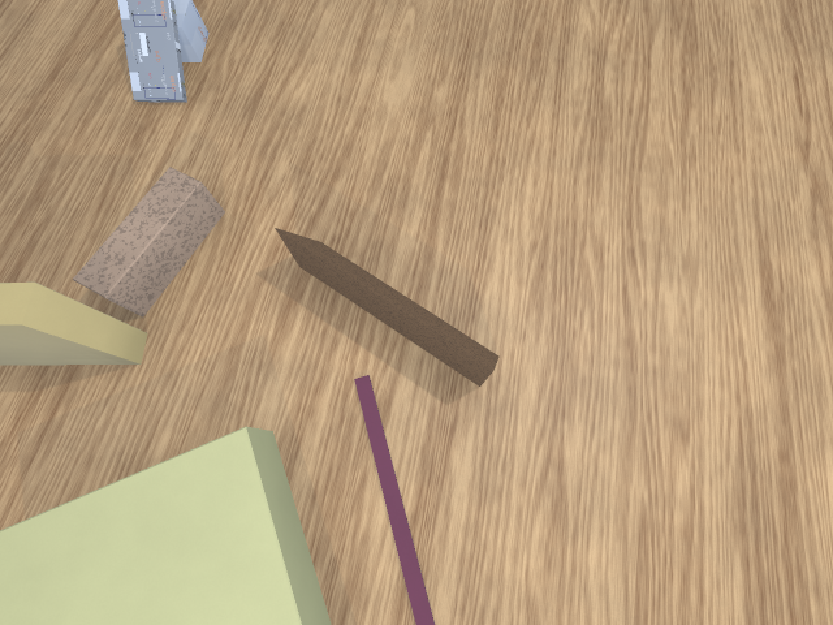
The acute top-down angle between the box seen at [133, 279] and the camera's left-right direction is 62°.
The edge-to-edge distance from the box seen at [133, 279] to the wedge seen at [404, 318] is 0.08 metres.
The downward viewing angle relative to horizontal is 71°.
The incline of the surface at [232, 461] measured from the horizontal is 0°.
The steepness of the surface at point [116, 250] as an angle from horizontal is 0°.
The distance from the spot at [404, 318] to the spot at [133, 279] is 0.18 metres.
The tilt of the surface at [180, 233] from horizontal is 90°.
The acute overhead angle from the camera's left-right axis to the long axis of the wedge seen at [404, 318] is 35°.
